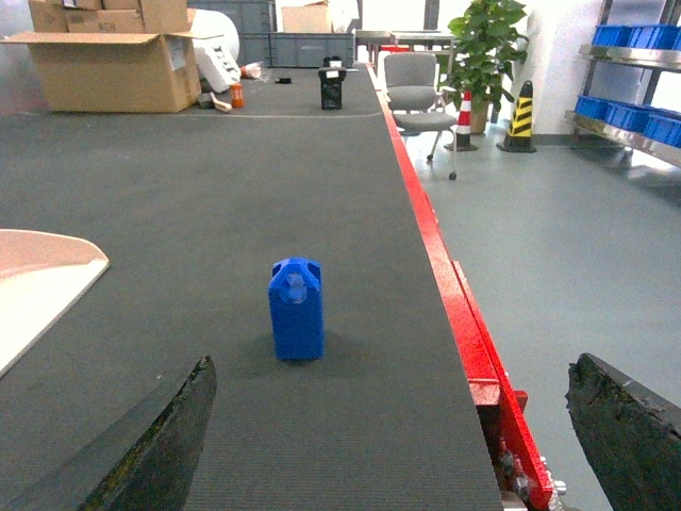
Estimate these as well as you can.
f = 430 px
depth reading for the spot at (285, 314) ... 15.0 in.
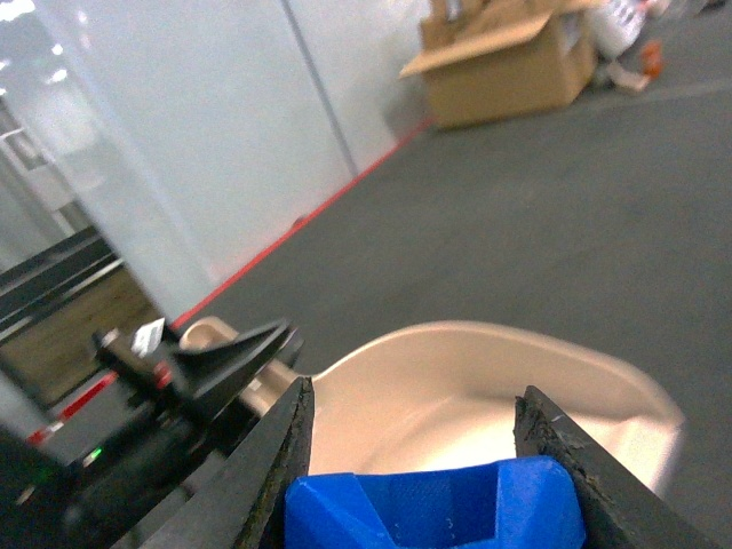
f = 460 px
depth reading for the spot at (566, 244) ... 28.8 in.
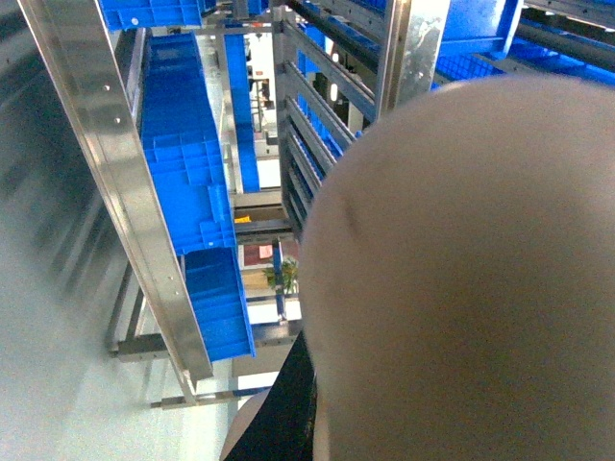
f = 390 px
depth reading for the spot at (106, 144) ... 27.5 in.
